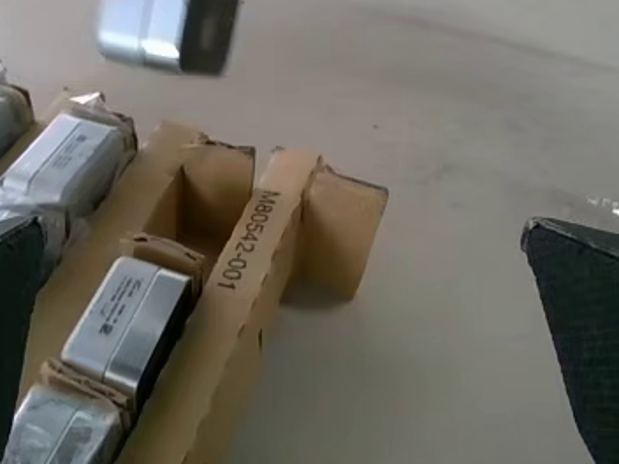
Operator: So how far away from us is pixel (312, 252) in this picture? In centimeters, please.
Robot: Its depth is about 24.2 cm.
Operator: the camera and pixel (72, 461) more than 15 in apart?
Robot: No.
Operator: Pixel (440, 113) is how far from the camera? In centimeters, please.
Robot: I'd say 32.4 cm.
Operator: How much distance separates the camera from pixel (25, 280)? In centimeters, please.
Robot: 9.1 cm, roughly.
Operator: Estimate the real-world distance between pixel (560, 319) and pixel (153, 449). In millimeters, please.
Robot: It's about 108 mm.
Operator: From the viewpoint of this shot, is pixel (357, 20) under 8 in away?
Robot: No.
